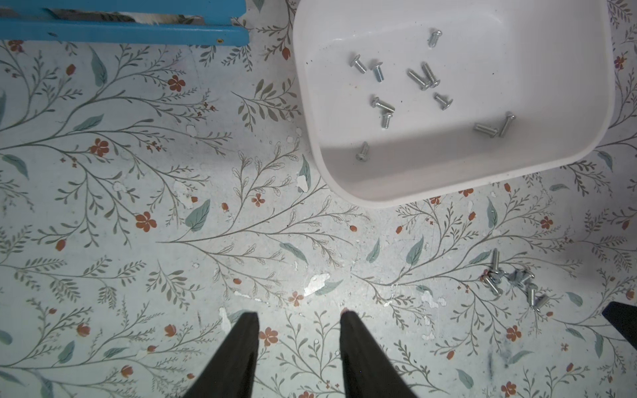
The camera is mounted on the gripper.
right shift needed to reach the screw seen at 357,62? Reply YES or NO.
YES.
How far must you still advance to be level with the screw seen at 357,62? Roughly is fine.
Approx. 0.19 metres.
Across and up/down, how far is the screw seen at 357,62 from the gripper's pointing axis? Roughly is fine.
Right 0.05 metres; up 0.10 metres.
